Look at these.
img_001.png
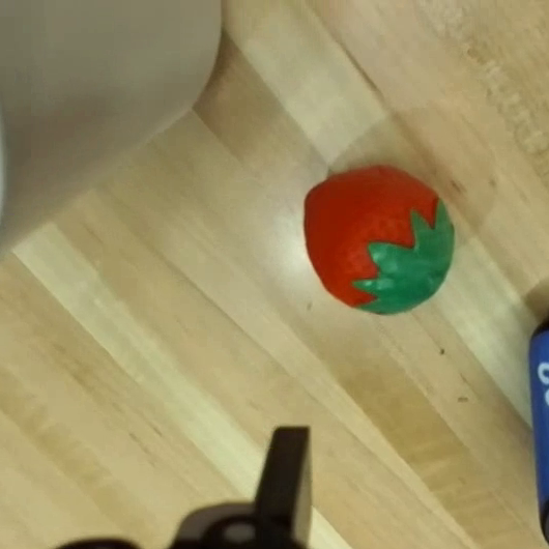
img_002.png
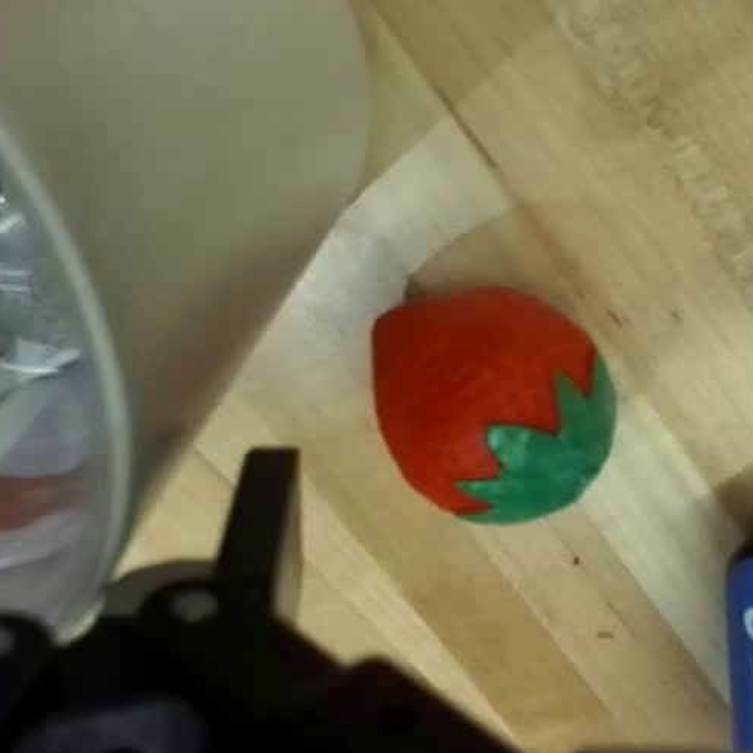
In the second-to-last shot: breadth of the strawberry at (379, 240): 0.043 m
